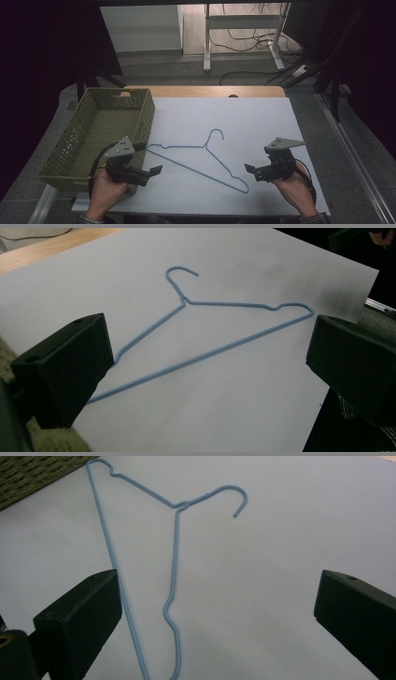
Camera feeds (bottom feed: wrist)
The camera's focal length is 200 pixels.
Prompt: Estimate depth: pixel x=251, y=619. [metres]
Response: 0.200 metres

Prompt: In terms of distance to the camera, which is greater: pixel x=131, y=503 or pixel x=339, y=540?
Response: pixel x=131, y=503

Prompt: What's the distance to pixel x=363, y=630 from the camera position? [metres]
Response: 0.070 metres

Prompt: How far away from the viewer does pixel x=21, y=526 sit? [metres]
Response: 0.297 metres

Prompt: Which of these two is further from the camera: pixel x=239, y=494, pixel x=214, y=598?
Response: pixel x=239, y=494

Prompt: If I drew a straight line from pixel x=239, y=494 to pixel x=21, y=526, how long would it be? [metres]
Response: 0.323 metres

